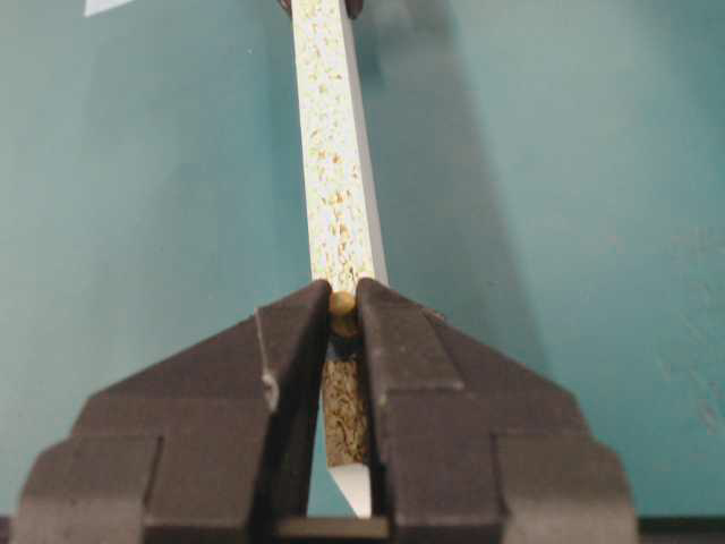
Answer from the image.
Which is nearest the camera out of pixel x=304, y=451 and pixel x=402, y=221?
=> pixel x=304, y=451
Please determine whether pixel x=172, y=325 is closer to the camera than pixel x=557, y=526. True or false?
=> false
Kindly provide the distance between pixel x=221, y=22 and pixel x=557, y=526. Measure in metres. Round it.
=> 0.27 m
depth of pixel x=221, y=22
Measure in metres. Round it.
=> 0.30 m
